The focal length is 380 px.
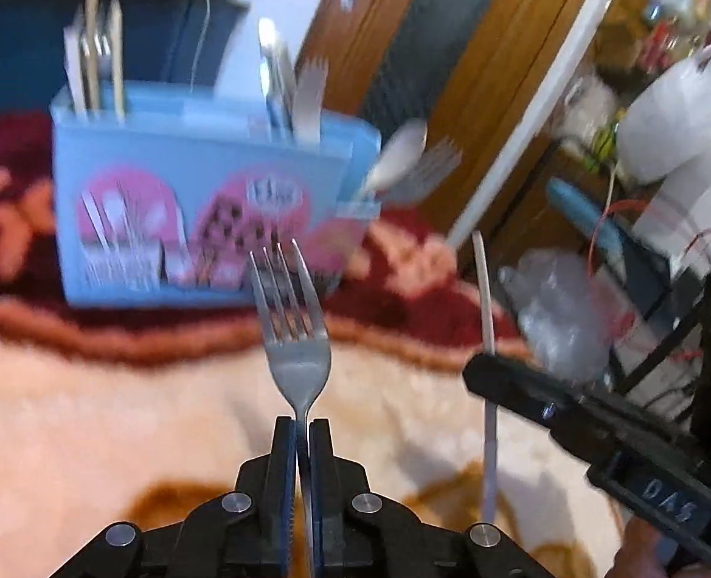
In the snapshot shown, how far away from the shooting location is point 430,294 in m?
0.315

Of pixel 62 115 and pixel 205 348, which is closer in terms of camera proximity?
pixel 62 115

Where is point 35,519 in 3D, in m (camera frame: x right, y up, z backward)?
(-0.120, -0.086, -0.083)

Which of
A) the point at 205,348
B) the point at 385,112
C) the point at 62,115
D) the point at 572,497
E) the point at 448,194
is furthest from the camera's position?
the point at 448,194

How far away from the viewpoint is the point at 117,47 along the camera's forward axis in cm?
13.9

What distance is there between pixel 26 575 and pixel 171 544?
0.096 meters

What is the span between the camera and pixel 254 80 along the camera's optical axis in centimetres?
131.3

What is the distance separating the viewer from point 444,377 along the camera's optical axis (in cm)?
25.2

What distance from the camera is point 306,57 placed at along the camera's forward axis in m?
1.171

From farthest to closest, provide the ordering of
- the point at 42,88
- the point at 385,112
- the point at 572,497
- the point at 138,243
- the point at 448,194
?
the point at 448,194 > the point at 385,112 > the point at 42,88 > the point at 572,497 > the point at 138,243

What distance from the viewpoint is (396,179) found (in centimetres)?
24.3

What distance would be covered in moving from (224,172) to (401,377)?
0.159 m

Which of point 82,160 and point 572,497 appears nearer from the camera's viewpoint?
point 82,160

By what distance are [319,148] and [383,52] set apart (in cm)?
126.8

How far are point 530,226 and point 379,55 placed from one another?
2.768ft

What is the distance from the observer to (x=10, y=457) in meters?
0.092

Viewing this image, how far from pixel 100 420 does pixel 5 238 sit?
15.7cm

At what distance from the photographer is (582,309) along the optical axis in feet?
1.502

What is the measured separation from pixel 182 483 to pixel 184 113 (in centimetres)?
19.3

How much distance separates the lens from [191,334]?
186 mm

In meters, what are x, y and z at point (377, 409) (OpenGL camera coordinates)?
(0.013, -0.068, -0.205)

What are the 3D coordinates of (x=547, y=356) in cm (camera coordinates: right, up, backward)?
(25.2, -8.0, -43.7)

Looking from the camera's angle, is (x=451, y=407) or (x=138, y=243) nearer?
(x=138, y=243)
